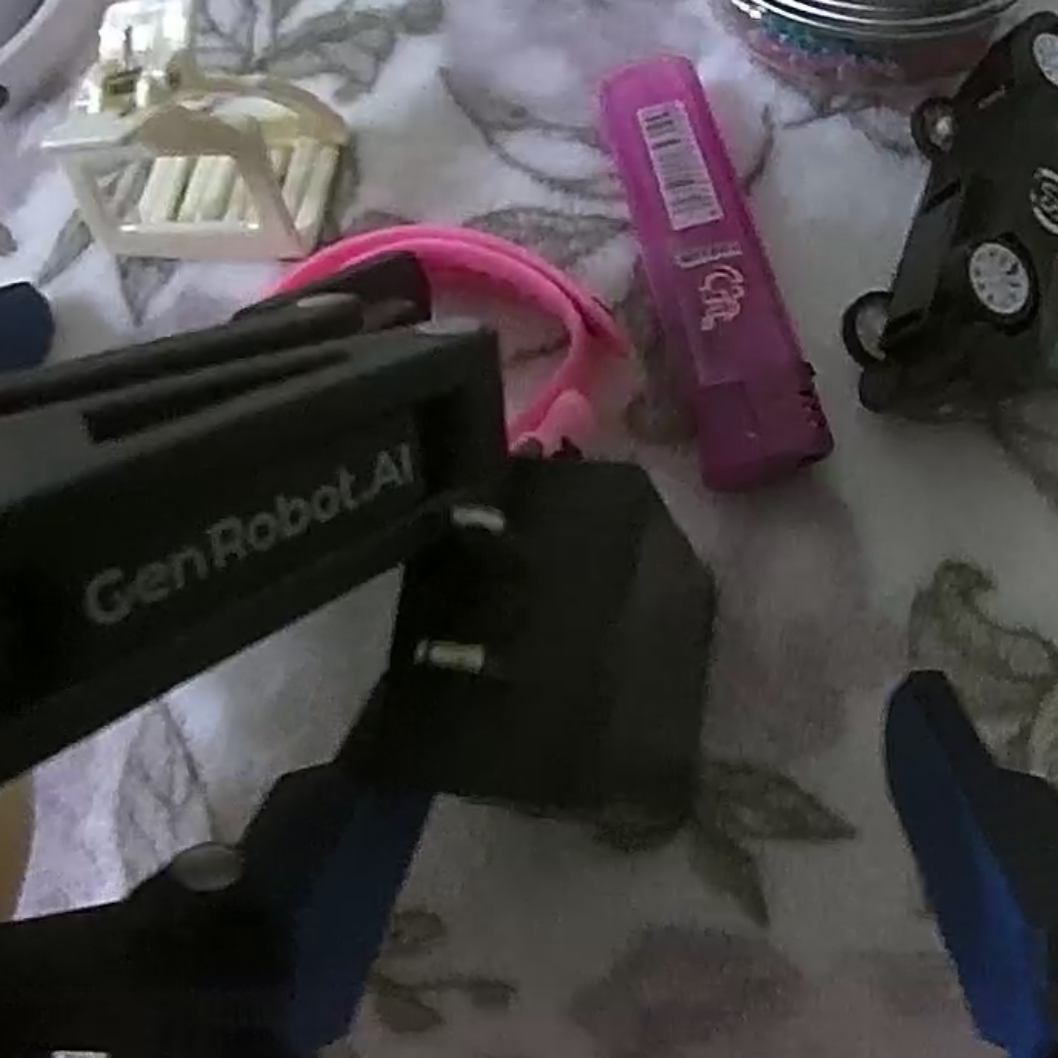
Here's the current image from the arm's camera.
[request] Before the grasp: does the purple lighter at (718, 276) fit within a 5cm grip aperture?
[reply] yes
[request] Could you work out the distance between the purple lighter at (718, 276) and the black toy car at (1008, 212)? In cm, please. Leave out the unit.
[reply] 4.6
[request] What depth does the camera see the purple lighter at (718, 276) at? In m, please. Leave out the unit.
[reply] 0.148
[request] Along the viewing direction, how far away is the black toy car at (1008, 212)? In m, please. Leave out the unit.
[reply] 0.125
